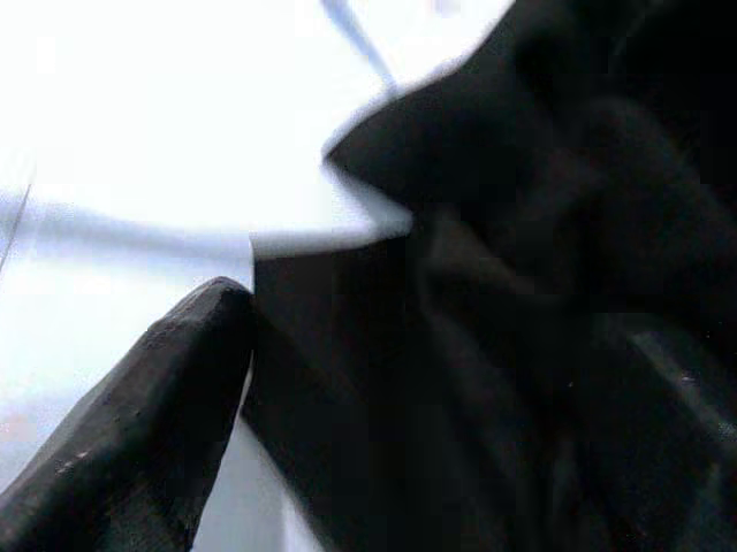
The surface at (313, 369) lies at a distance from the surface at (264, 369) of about 1.1 centimeters.
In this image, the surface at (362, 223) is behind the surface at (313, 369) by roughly 3.4 centimeters.
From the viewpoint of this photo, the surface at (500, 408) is 9.6 centimeters away.
